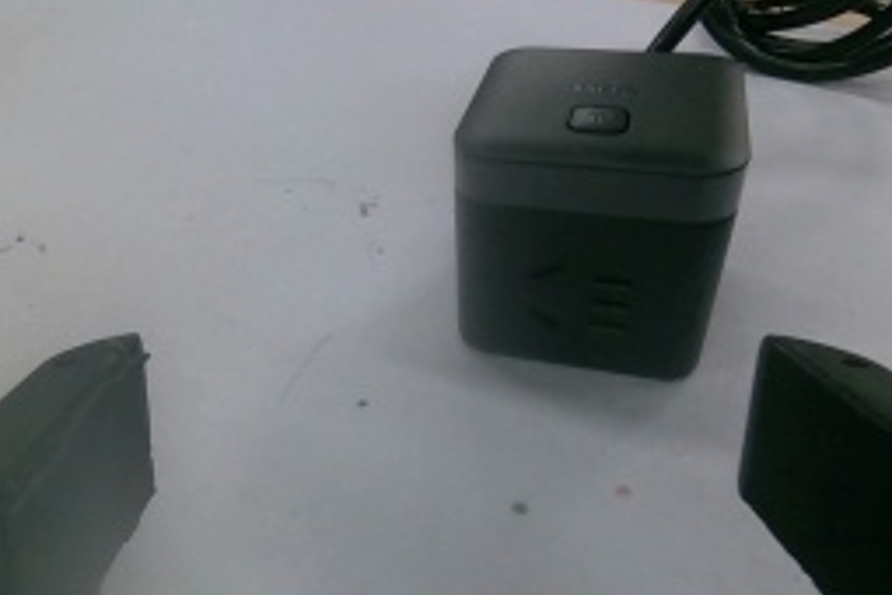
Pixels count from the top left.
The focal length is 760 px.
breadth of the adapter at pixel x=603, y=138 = 56 millimeters
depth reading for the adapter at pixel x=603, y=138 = 155 millimeters
